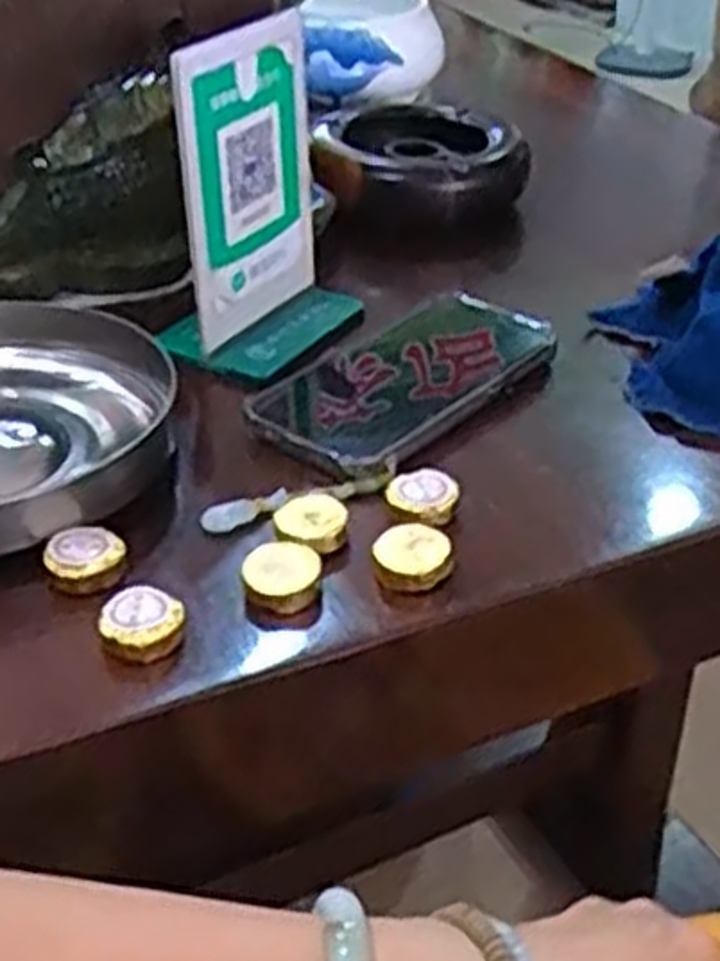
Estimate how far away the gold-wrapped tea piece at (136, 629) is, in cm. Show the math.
Endpoints: (97, 624), (185, 624)
True size ≈ 3.3 cm
Apparent size = 185 - 97 = 88 px
Focal length ≈ 1220 px
Depth = focal length * true size / apparent size = 1220 * 3.3 / 88 = 45.8 cm
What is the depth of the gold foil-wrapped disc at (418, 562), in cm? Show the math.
Endpoints: (371, 557), (454, 557)
True size ≈ 3.4 cm
Apparent size = 454 - 371 = 83 px
Depth = focal length * true size / apparent size = 1220 * 3.4 / 83 = 50.0 cm
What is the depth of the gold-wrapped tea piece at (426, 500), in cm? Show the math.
Endpoints: (383, 495), (460, 495)
True size ≈ 3.3 cm
Apparent size = 460 - 383 = 77 px
Depth = focal length * true size / apparent size = 1220 * 3.3 / 77 = 52.3 cm
